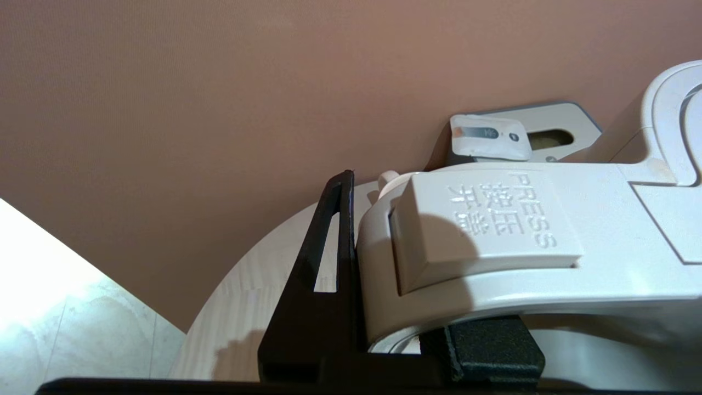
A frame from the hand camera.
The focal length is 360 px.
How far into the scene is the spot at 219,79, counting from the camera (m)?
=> Its depth is about 0.35 meters.
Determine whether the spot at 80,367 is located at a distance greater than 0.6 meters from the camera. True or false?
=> true
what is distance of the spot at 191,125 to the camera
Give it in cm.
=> Maybe 38 centimeters.
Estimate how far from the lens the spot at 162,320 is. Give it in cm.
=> About 121 centimeters.
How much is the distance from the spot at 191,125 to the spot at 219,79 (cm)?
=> About 7 centimeters, straight-line.
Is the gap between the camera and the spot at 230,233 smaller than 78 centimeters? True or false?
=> true
